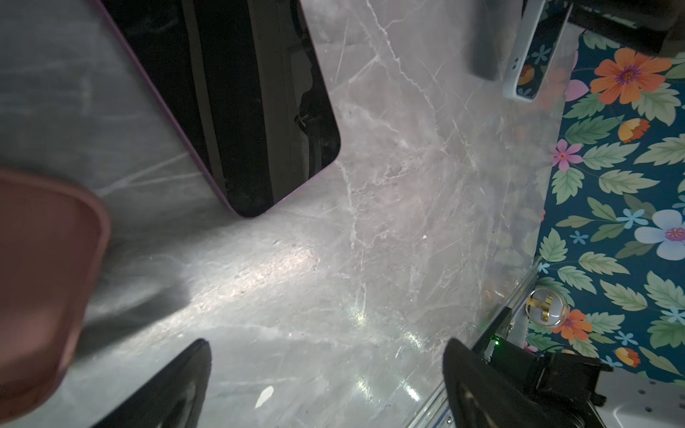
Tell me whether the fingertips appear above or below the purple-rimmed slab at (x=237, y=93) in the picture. below
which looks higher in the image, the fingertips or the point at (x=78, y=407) the fingertips
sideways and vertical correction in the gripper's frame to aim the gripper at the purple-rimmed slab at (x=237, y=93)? left: 38mm, then up: 86mm
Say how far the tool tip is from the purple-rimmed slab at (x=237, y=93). 108mm
